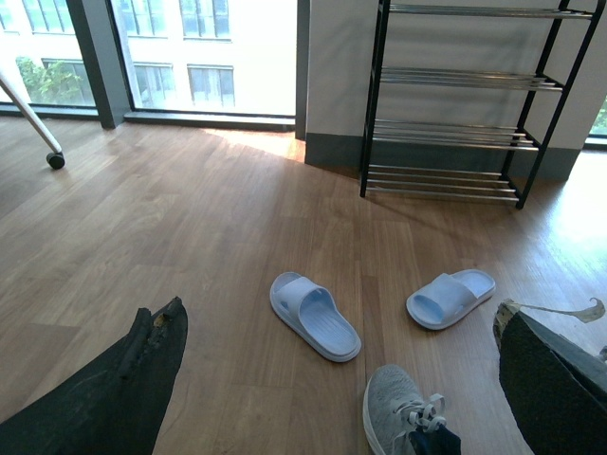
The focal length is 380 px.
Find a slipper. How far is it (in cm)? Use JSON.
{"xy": [304, 305], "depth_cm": 73.7}
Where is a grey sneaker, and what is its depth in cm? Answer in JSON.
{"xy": [395, 408], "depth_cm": 52.8}
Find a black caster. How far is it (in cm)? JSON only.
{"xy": [55, 160], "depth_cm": 132.0}
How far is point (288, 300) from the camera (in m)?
0.73
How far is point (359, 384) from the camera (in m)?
0.65
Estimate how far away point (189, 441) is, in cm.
56.6
